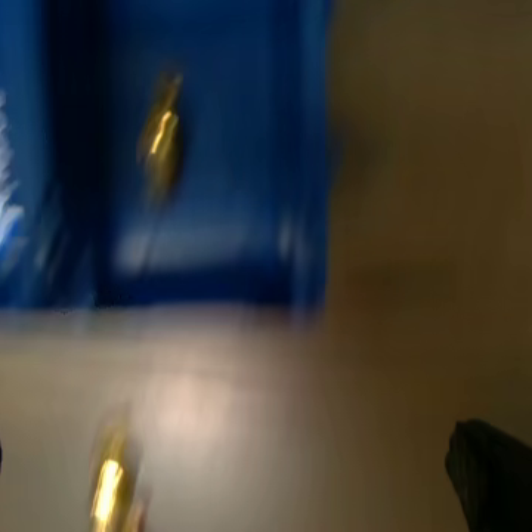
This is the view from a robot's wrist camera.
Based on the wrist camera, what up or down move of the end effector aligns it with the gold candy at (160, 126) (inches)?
1.0 in up
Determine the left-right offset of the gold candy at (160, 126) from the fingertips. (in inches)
1.4 in left
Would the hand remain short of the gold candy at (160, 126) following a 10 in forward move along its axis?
No
